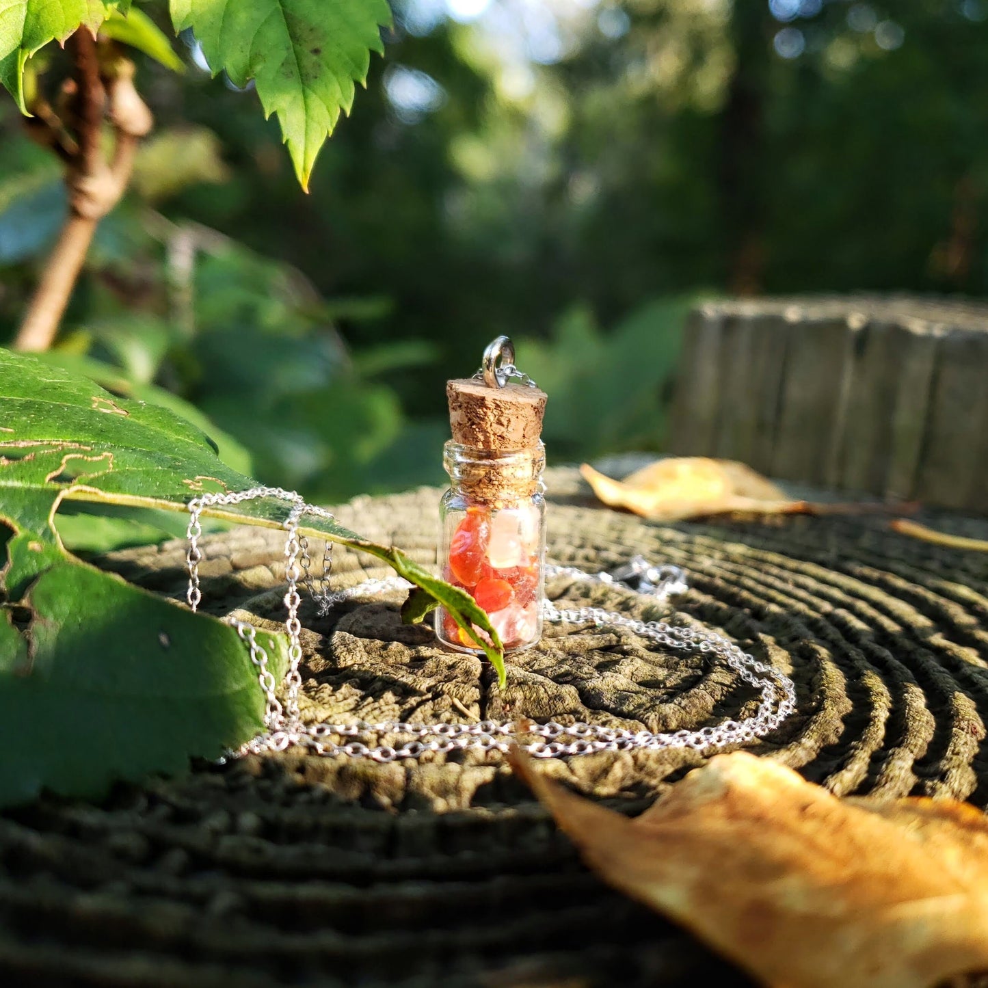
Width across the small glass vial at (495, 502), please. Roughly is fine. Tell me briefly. Looks like 1 cm.
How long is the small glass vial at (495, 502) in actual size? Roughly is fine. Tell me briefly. Around 3 cm long.
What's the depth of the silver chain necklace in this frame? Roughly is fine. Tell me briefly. About 13 cm from the camera.
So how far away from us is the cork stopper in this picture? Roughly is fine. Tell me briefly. The cork stopper sits about 14 cm away.
